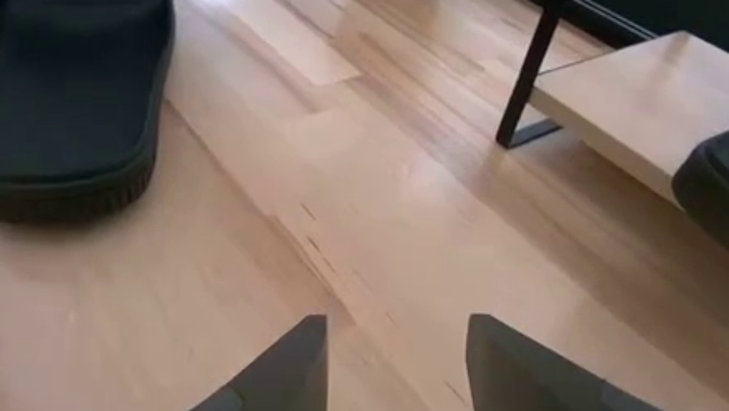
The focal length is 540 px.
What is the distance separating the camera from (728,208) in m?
0.216

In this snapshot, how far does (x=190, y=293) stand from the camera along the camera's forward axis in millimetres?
223

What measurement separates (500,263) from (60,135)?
0.212 metres

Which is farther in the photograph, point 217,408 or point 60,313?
point 60,313

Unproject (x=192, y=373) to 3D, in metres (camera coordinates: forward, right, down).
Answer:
(0.196, -0.064, 0.063)

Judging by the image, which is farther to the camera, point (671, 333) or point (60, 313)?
point (671, 333)

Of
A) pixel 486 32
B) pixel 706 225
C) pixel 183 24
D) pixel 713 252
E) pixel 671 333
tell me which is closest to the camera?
pixel 706 225

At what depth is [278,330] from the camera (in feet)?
0.712

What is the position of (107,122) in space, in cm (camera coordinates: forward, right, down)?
(25.1, -12.0, -3.9)

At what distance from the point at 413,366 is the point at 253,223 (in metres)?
0.102

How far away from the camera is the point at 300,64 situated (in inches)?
15.01

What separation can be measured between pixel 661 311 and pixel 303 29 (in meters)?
0.312

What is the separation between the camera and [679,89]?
0.340 metres

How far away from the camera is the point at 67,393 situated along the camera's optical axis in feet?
0.598

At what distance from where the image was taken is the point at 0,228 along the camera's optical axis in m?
0.231

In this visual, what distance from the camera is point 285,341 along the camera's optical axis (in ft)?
0.292

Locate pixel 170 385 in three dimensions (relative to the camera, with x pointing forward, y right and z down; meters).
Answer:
(0.191, -0.071, 0.066)

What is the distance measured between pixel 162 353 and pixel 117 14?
22.1 centimetres

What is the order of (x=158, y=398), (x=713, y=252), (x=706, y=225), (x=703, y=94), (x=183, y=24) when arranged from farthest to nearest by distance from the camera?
(x=183, y=24) → (x=703, y=94) → (x=713, y=252) → (x=706, y=225) → (x=158, y=398)

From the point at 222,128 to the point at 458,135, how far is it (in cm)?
14.6

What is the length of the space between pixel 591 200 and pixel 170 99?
0.258 m

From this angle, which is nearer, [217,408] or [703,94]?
[217,408]

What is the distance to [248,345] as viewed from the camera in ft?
0.687
